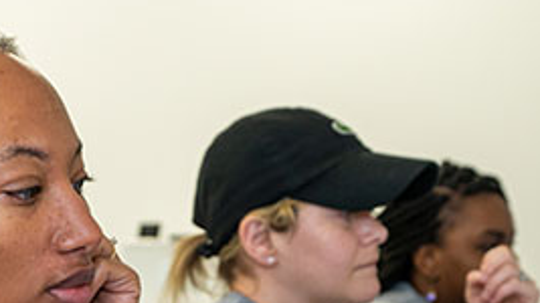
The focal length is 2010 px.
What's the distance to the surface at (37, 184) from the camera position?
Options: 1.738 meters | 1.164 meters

1.738 meters

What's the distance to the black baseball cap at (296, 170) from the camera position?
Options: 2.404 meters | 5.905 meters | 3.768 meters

2.404 meters

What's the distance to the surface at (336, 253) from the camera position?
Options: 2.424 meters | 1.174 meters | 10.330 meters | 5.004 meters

2.424 meters

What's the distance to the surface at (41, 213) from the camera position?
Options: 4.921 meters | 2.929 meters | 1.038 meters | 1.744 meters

1.744 meters

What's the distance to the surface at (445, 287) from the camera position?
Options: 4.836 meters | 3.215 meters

3.215 meters

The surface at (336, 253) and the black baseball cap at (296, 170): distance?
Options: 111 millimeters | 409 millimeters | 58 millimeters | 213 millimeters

111 millimeters

